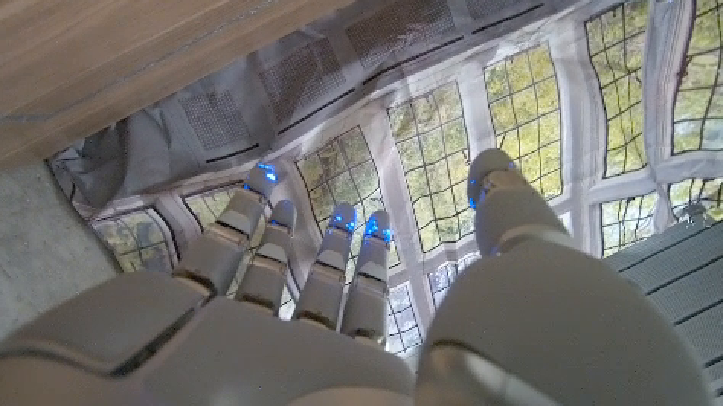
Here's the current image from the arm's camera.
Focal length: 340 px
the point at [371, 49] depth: 72.9 cm
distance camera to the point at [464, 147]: 79.7 cm
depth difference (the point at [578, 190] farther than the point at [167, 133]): 19.8 cm
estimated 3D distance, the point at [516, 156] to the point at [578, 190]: 22.9 cm
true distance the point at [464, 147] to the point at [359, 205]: 26.9 cm
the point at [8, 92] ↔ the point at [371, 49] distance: 57.4 cm
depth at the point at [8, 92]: 33.1 cm
